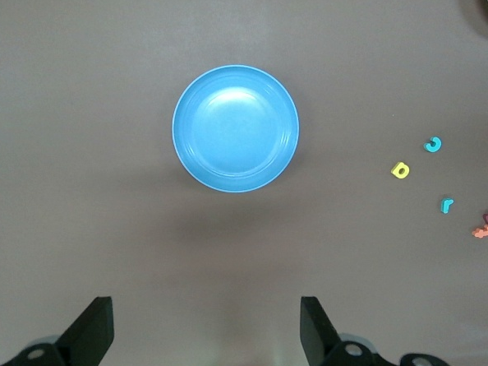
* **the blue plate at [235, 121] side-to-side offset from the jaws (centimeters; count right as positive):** +2
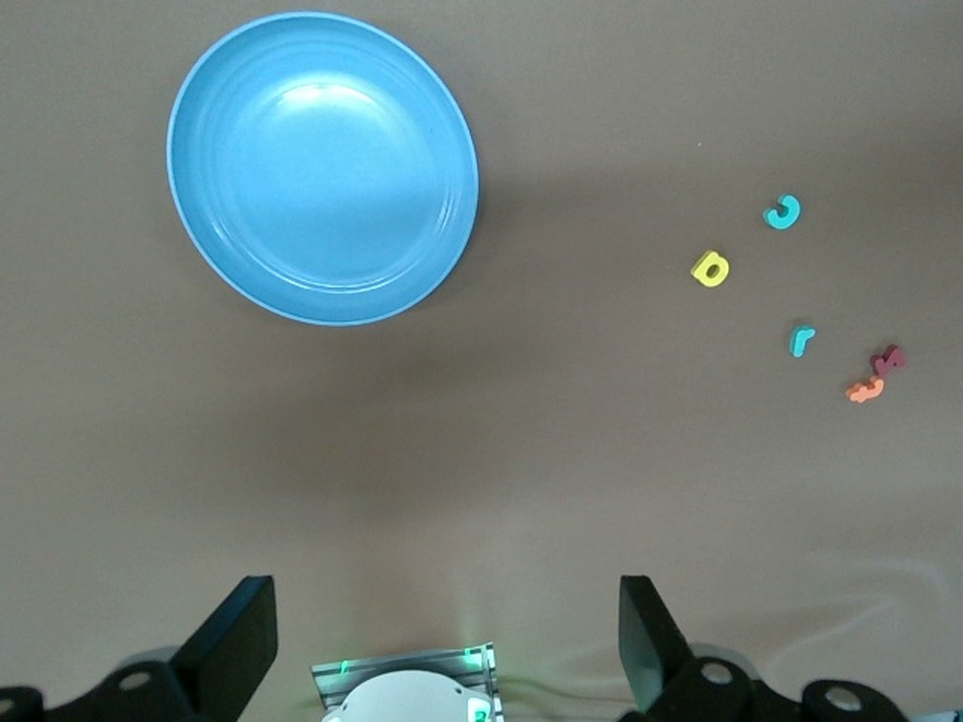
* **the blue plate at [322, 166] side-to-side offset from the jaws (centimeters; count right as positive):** -10
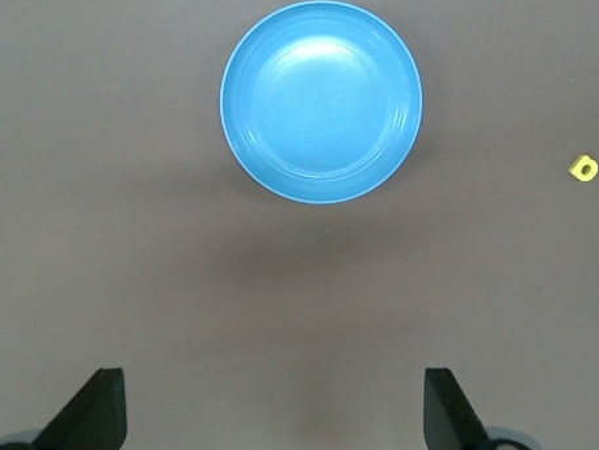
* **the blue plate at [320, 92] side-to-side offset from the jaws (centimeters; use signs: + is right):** +2
